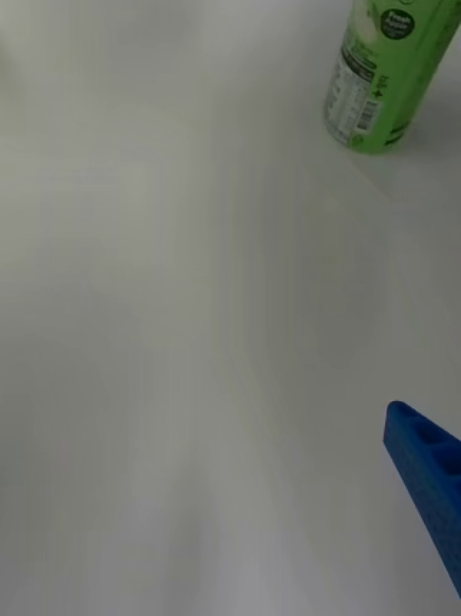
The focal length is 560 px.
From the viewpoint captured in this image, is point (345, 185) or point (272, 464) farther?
point (345, 185)

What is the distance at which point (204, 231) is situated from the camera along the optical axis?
375 mm

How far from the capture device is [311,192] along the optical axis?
0.389 metres

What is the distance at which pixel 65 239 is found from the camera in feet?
1.213

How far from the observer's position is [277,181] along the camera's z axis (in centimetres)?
39.1

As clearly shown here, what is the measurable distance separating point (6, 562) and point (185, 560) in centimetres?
9.7

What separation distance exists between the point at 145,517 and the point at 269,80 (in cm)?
32.1

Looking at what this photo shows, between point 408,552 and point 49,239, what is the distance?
28.1 centimetres

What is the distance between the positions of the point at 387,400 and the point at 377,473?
41 millimetres

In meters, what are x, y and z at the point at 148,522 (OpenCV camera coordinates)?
(-0.045, 0.116, 0.313)

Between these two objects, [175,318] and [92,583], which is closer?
[92,583]

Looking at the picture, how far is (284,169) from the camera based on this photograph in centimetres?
39.4

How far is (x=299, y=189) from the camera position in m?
0.389

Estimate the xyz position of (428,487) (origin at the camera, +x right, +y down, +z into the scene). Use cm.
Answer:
(4.6, 4.2, 14.0)

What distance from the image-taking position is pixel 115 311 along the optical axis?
35.3 centimetres

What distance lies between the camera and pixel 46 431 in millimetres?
328

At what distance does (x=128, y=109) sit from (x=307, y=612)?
0.344 m

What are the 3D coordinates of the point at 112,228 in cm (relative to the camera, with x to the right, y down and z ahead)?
(-8.0, -5.4, 37.4)

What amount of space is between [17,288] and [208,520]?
184 millimetres

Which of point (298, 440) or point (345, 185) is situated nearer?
point (298, 440)

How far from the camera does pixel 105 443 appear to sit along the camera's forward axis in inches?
12.84
